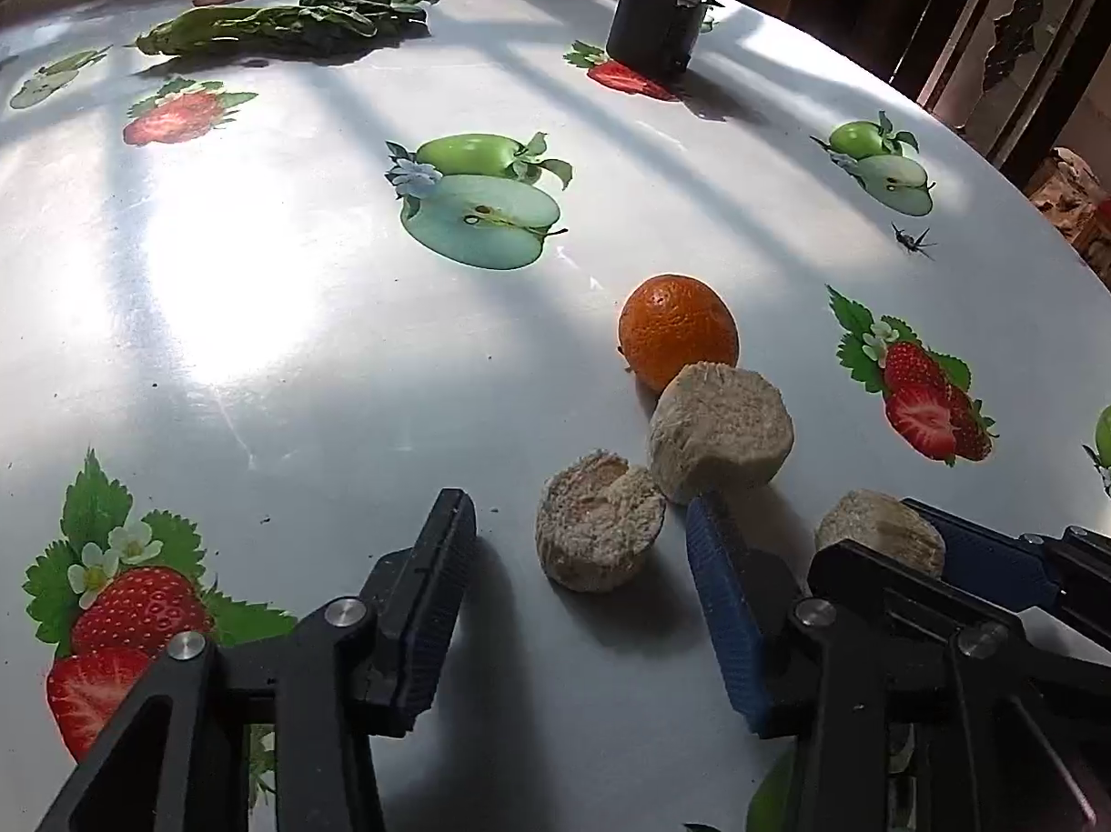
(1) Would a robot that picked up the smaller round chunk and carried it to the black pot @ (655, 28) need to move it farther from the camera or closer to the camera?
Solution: farther
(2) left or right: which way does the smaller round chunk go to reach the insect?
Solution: right
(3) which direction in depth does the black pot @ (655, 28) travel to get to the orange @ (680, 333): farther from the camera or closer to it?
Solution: closer
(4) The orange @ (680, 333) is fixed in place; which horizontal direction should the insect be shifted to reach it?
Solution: left
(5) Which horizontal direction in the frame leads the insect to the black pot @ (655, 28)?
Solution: left
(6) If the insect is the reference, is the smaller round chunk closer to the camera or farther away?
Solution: closer
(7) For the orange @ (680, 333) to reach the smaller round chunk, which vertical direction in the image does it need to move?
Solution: down
